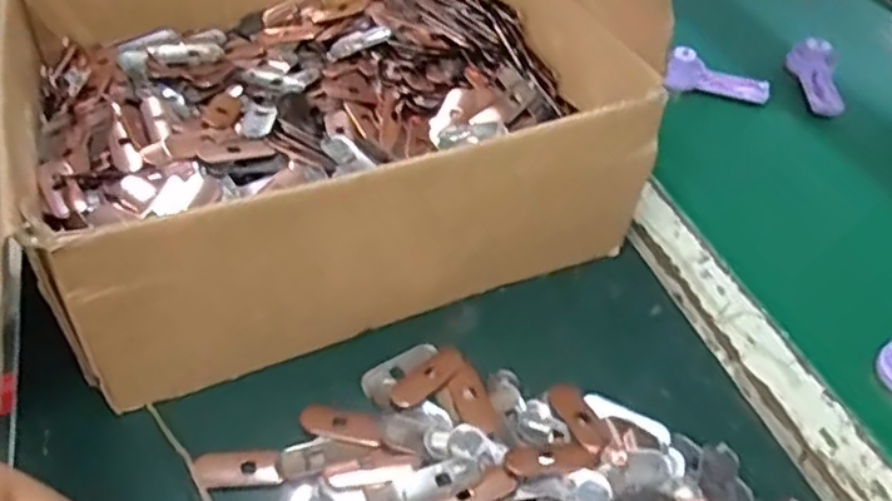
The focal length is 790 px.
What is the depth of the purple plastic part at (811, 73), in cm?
69.3
